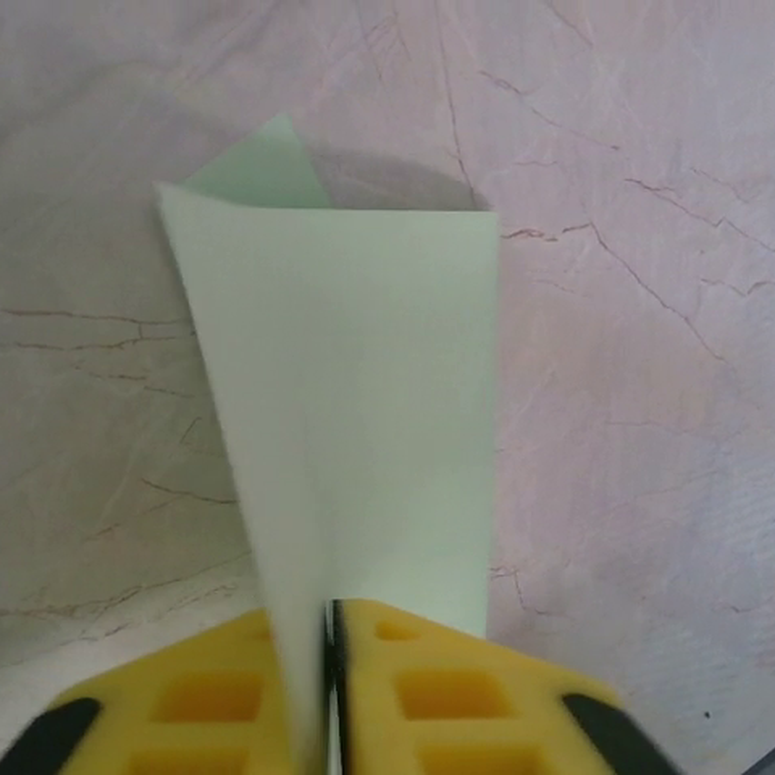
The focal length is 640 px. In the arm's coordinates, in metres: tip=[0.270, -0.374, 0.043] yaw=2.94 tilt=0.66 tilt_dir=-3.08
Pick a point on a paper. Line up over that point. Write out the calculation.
Paper: pixel (347, 323)
Going straight down, the gripper lands at: (244, 559)
Gap right in the image ~ 0.025 m
Gap up in the image ~ 0.038 m
Image right, in the arm's axes = (cos(yaw), sin(yaw)) = (cos(2.94), sin(2.94)) = (-0.980, 0.200)
Image up, in the arm's axes = (-sin(yaw), cos(yaw)) = (-0.200, -0.980)
Move = gap right * image right + gap up * image up = 0.025 * (-0.980, 0.200) + 0.038 * (-0.200, -0.980) = (-0.032, -0.032) m
Goal = tip + move = (0.270, -0.374) + (-0.032, -0.032) = (0.238, -0.406) m
Length of the move = sqrt((-0.032)**2 + (-0.032)**2) = 0.045 m
Lined up before the move (within 0.02 m)? 0.045 >= 0.02, so no
